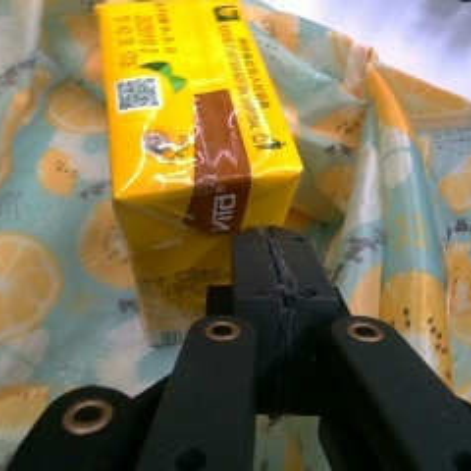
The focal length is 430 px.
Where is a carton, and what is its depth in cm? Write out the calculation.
Position in the image: (195, 128)
Edges: (112, 175), (300, 159)
Apparent span = sqrt((300 - 112)^2 + (175 - 159)^2) = 189 px
Actual span: about 4.5 cm
Distance from the camera = focal length * actual span / apparent span = 430 * 4.5 / 189 = 10.2 cm
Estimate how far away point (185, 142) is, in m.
0.105
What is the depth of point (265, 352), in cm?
7.9
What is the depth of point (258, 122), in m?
0.109
